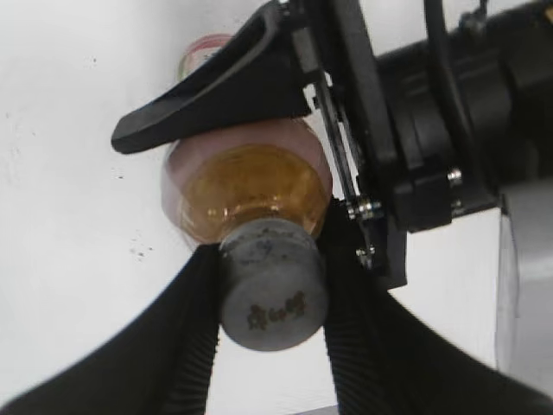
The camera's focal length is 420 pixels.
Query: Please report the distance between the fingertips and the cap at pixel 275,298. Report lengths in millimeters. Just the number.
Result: 19
